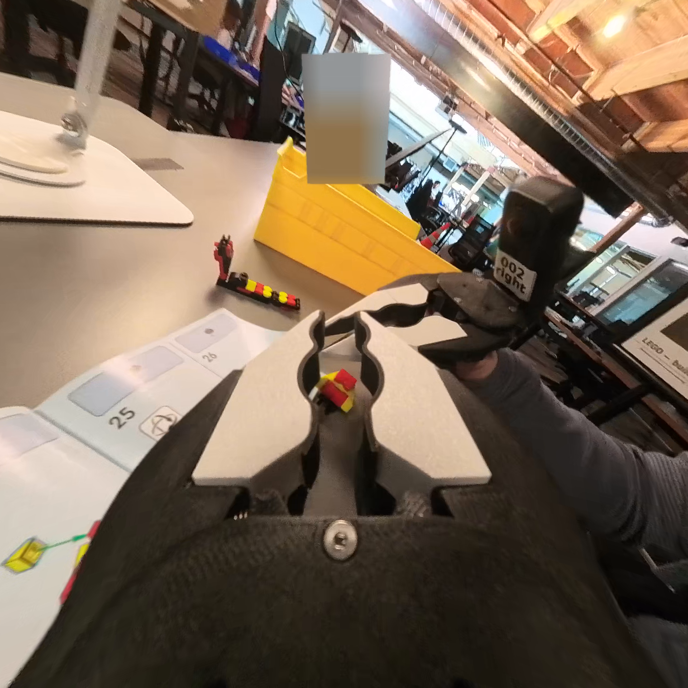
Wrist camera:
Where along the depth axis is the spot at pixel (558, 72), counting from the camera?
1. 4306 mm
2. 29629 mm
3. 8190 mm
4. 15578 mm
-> 1
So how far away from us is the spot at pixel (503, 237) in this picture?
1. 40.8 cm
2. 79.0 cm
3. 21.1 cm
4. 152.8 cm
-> 3
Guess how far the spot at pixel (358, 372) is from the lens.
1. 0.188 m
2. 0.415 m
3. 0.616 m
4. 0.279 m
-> 4
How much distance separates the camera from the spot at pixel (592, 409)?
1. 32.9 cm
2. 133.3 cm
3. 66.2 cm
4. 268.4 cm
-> 4
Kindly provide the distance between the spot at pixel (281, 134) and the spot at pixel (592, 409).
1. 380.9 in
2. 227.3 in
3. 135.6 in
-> 3
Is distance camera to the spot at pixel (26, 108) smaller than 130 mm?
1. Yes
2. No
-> 2
